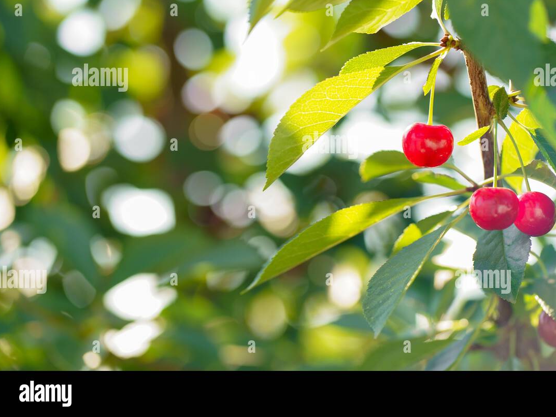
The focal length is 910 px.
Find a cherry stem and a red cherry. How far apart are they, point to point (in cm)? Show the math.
Cherry stem: at (518, 154), depth ≈ 32.7 cm
Red cherry: at (428, 144), depth ≈ 35.7 cm
Gap across the image ≈ 3.0 cm
Depth gap = 35.7 − 32.7 = 3.0 cm
Straight-line distance = √(gap across the image² + depth gap²) = √(3.0² + 3.0²) = 4.2 cm
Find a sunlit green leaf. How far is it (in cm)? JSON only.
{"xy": [330, 233], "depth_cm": 36.4}
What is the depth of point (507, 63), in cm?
25.4
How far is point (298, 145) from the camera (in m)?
0.34
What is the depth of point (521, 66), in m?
0.25
